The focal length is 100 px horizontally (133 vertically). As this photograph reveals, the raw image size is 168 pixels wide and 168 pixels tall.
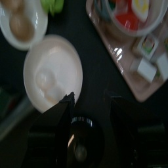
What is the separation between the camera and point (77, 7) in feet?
0.768

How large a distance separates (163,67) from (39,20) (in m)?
0.284

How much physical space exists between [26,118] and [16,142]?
54 mm

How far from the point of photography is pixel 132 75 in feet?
0.798

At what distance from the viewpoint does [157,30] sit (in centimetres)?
24.2

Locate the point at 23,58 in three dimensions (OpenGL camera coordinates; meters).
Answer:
(-0.140, 0.043, -0.237)

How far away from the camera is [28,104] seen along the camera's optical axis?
9.11 inches

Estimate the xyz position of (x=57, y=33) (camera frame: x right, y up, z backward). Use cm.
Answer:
(-6.2, 8.6, -23.5)

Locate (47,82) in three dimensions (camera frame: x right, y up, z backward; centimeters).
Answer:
(-8.2, 0.1, -22.9)

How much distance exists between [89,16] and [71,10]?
0.139ft

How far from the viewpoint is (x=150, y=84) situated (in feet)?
0.807

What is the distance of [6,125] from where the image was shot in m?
0.218

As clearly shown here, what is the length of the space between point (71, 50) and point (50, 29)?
6.7 cm

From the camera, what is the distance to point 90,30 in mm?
239

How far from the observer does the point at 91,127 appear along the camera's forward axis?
0.241 meters

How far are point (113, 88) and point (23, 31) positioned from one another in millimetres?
218

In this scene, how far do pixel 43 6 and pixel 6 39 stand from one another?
110mm

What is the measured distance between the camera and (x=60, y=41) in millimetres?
217
